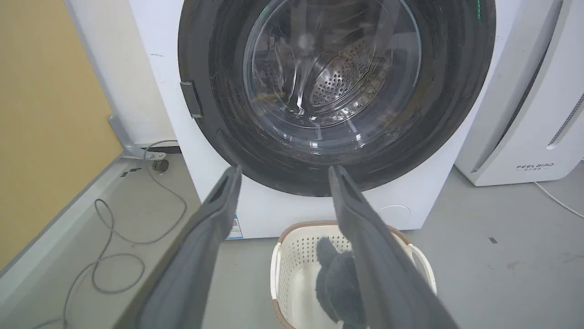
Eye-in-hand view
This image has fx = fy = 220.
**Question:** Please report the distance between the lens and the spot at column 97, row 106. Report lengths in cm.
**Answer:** 86.7 centimeters

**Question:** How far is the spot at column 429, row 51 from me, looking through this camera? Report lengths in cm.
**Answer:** 34.9 centimeters

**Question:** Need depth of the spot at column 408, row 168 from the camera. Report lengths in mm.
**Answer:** 451 millimeters

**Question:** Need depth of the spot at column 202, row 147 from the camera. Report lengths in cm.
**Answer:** 46.8 centimeters

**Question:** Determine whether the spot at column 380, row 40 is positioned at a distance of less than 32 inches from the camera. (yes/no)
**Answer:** yes

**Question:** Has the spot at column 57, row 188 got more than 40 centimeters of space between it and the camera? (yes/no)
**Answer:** yes

